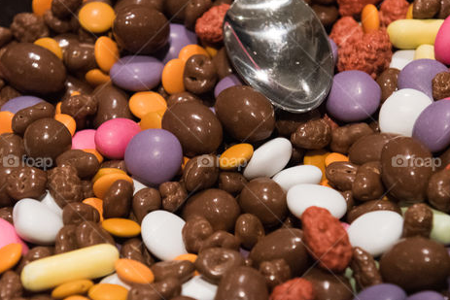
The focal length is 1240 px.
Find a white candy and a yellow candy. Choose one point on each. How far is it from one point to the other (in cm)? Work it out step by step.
White candy: at (315, 199), depth ≈ 42.5 cm
Yellow candy: at (70, 267), depth ≈ 40.6 cm
Difference across the image ≈ 8.5 cm
Depth difference = 42.5 − 40.6 = 1.9 cm
Total distance = √(difference across the image² + depth difference²) = √(8.5² + 1.9²) = 8.7 cm
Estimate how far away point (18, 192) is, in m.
0.442
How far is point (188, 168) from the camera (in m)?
0.443
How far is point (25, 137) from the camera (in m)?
0.458
